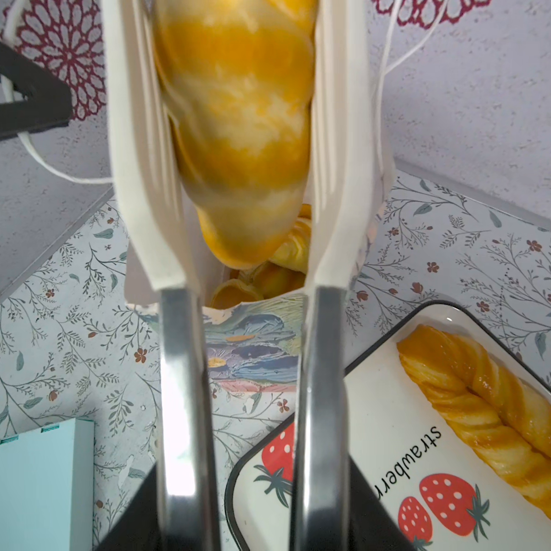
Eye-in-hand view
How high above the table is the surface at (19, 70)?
327 mm
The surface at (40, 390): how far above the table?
0 mm
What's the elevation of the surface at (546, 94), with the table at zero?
132 mm
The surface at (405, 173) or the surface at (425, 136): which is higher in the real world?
The surface at (425, 136)
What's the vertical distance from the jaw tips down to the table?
288 mm
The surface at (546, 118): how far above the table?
107 mm
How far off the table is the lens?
395 mm
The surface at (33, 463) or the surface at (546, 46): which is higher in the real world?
The surface at (546, 46)
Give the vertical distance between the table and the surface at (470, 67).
140 mm
